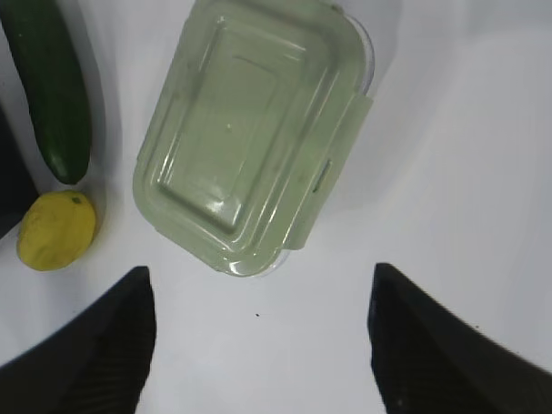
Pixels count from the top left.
Where is the lemon left-right relative to the gripper fingers, and how far? Report lengths in cm.

13.7 cm to the left.

how far do the fingers have to go forward to get to the cucumber at pixel (34, 23)
Report lengths in cm.

About 24.2 cm.

Would the gripper still be short of the lemon after advancing 10 cm in the direction it points? (yes/no)

Yes.

